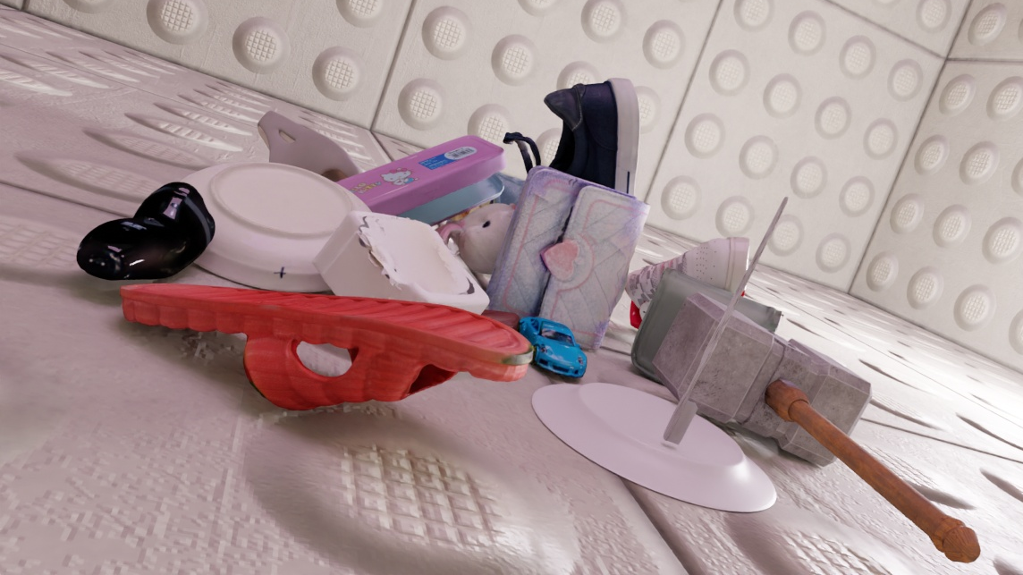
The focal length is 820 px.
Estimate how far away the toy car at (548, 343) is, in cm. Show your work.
Edges: (519, 331), (585, 353)
Actual span ≈ 6.1 cm
Apparent span = √((585 − 519)² + (353 − 331)²) = 70 px
Depth = focal length × actual span / apparent span = 820 × 6.1 / 70 = 71.5 cm
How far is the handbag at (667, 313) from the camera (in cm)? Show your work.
Edges: (657, 286), (776, 330)
Actual span ≈ 12.4 cm
Apparent span = √((776 − 657)² + (330 − 286)²) = 127 px
Depth = focal length × actual span / apparent span = 820 × 12.4 / 127 = 80.1 cm
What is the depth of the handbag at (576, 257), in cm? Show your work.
Edges: (635, 197), (582, 348)
Actual span ≈ 15.7 cm
Apparent span = √((635 − 582)² + (348 − 197)²) = 160 px
Depth = focal length × actual span / apparent span = 820 × 15.7 / 160 = 80.5 cm
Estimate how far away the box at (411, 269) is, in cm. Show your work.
Edges: (314, 262), (480, 285)
Actual span ≈ 12.7 cm
Apparent span = √((480 − 314)² + (285 − 262)²) = 168 px
Depth = focal length × actual span / apparent span = 820 × 12.7 / 168 = 62.0 cm
